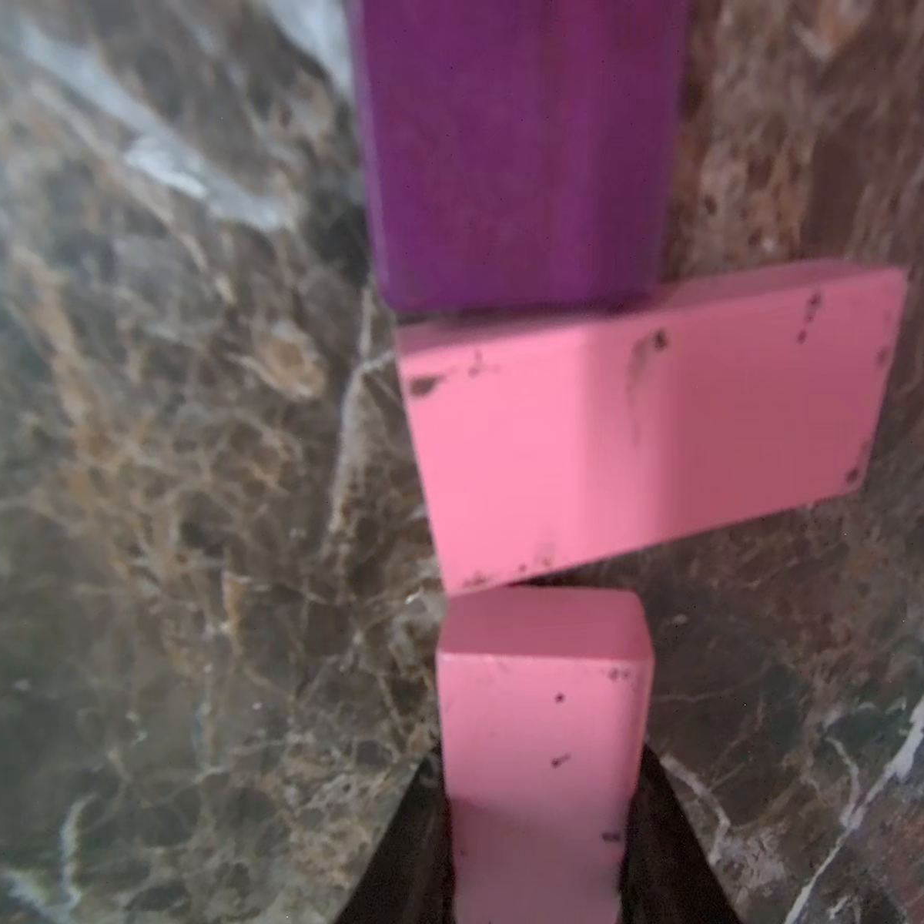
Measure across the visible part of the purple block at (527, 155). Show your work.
Actual span ≈ 2.9 cm
Edge pixels: (364, 155), (672, 155)
Span in the image = 672 − 364 = 308 px
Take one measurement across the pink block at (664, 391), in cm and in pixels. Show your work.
Actual span ≈ 3.0 cm
Edge pixels: (647, 299), (691, 534)
Span in the image = √((691 − 647)² + (534 − 299)²) = 239 px
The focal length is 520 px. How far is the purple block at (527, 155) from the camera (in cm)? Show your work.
Distance = focal length × actual span ÷ span in the image = 520 × 2.9 ÷ 308 = 4.9 cm
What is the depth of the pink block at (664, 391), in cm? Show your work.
Distance = focal length × actual span ÷ span in the image = 520 × 3.0 ÷ 239 = 6.5 cm
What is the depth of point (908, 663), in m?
0.13
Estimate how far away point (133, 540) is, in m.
0.07
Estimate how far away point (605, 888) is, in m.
0.08
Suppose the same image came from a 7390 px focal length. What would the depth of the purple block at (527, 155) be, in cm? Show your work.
Distance = focal length × actual span ÷ span in the image = 7390 × 2.9 ÷ 308 = 69.6 cm
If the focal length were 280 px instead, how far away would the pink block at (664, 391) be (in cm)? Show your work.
Distance = focal length × actual span ÷ span in the image = 280 × 3.0 ÷ 239 = 3.5 cm
